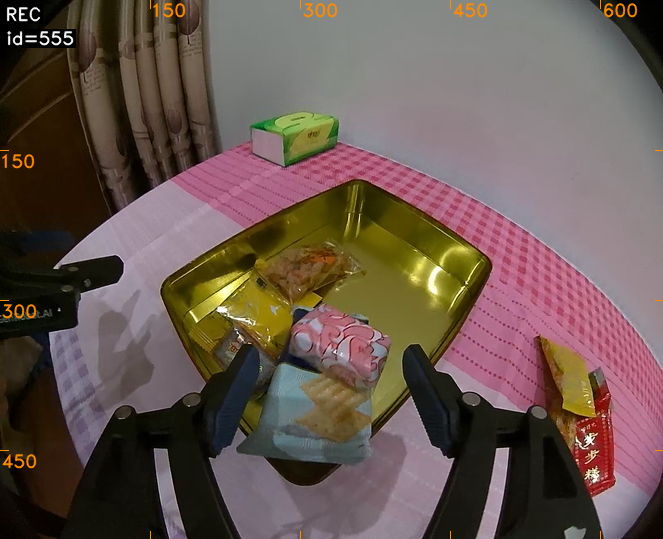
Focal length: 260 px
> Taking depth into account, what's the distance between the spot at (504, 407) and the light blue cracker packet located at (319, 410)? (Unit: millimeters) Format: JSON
{"result_mm": 169}
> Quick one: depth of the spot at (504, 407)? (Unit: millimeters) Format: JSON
{"result_mm": 163}
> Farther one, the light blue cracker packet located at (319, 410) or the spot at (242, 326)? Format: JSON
{"result": "spot at (242, 326)"}
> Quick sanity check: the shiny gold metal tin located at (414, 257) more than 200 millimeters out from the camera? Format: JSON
{"result": true}
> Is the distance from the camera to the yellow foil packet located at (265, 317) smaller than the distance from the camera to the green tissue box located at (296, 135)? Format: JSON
{"result": true}
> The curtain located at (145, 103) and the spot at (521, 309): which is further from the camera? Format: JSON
{"result": "curtain located at (145, 103)"}
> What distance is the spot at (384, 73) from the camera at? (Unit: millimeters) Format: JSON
{"result_mm": 320}
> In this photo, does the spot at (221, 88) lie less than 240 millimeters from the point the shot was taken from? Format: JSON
{"result": false}
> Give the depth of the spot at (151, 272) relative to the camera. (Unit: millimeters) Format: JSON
{"result_mm": 234}
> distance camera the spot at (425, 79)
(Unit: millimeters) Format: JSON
{"result_mm": 290}
